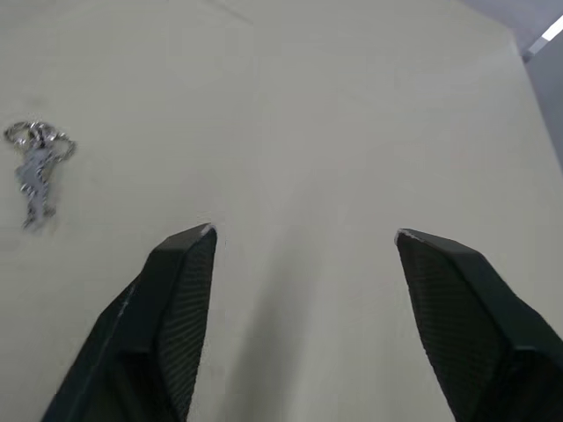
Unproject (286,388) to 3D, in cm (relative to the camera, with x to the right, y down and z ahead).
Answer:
(0.2, 7.0, 13.5)

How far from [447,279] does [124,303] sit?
66 millimetres

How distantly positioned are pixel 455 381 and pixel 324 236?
11.5cm

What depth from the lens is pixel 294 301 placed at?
0.515 feet

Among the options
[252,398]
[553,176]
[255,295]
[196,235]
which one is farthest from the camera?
[553,176]

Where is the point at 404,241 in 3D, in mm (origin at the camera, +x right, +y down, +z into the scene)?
(35, 9, 98)

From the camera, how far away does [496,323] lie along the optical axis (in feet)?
0.194

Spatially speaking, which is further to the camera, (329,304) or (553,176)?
(553,176)

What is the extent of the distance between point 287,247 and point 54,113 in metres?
0.133

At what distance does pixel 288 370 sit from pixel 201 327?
0.070 meters

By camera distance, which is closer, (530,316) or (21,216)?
(530,316)

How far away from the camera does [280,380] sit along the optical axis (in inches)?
5.35

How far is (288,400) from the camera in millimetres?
133

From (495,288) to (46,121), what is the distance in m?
0.192

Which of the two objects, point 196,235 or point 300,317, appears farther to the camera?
point 300,317

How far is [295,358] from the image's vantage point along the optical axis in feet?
0.468

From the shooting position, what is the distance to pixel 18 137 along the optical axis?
0.507 ft

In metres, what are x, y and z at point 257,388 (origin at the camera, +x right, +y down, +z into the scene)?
(-0.009, 0.069, 0.131)

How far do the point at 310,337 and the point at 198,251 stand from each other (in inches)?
3.47

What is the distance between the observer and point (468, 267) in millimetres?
70

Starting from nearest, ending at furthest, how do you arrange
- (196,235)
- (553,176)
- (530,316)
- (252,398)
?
(530,316) → (196,235) → (252,398) → (553,176)

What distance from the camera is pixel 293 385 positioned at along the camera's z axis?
0.447ft

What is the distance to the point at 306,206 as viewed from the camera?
0.191 metres
